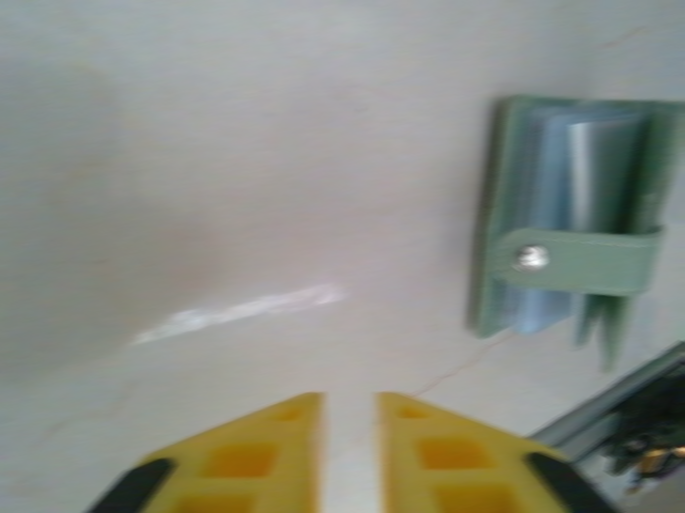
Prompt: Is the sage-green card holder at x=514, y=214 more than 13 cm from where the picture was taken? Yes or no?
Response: Yes.

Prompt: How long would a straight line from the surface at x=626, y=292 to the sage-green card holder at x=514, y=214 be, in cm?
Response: Estimated: 5 cm.

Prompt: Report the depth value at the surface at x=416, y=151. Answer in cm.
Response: Roughly 15 cm.

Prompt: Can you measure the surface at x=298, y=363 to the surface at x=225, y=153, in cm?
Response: Looks like 7 cm.

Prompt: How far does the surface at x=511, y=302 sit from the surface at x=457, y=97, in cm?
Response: It's about 9 cm.

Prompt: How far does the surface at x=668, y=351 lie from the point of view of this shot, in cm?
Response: Roughly 36 cm.

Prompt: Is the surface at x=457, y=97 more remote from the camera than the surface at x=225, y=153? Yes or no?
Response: Yes.

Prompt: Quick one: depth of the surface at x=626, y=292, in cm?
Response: Looks like 14 cm.

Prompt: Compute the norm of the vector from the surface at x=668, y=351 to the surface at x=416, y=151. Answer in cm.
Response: It comes to 35 cm.

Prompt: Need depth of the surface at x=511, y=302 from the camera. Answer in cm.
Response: 18 cm, roughly.

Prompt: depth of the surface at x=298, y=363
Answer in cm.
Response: Close to 14 cm.

